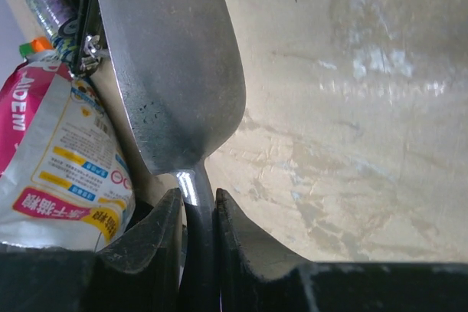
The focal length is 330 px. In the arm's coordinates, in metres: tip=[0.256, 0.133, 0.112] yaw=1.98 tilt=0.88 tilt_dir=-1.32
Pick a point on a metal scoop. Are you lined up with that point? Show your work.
Metal scoop: at (165, 16)
Where the gripper would land if lowered straight down: (333, 126)
Gap right in the picture ≈ -0.010 m
Gap up in the picture ≈ 0.083 m
Picture right, in the arm's axes = (cos(yaw), sin(yaw)) = (cos(1.98), sin(1.98)) = (-0.398, 0.917)
Picture up, in the arm's axes = (-sin(yaw), cos(yaw)) = (-0.917, -0.398)
Move = gap right * picture right + gap up * picture up = -0.010 * (-0.398, 0.917) + 0.083 * (-0.917, -0.398) = (-0.072, -0.042) m
Target = tip + move = (0.256, 0.133) + (-0.072, -0.042) = (0.184, 0.091) m
Distance to move = sqrt((-0.072)^2 + (-0.042)^2) = 0.083 m
Lined up (within 0.02 m)? 0.083 >= 0.02, so no
